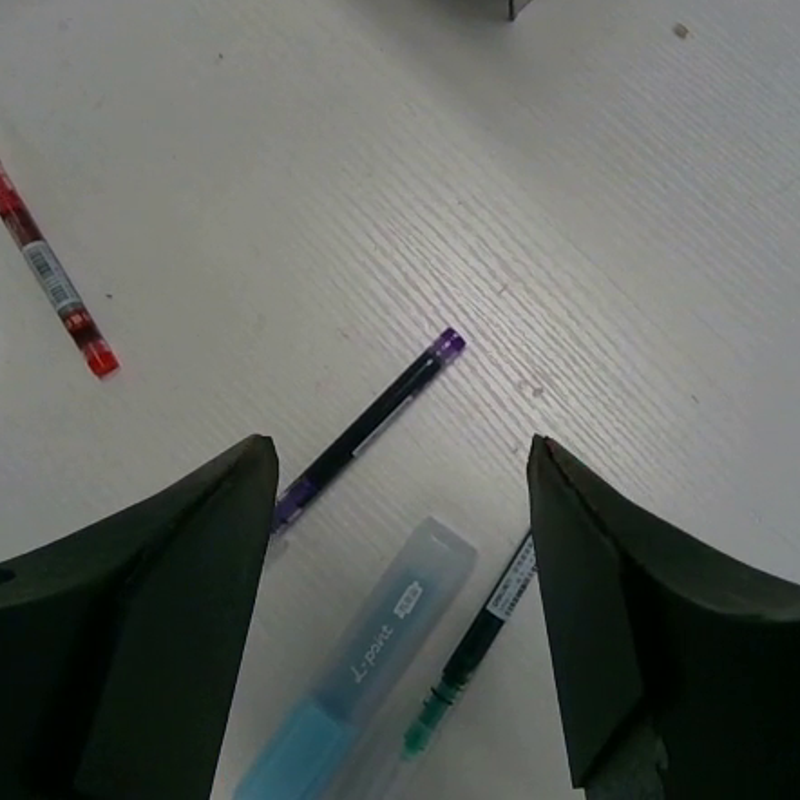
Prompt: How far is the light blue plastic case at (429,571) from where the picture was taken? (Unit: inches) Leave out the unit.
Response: 9.9

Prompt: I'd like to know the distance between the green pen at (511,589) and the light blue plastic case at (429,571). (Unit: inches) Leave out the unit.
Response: 1.2

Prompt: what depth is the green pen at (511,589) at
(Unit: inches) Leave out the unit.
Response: 9.9

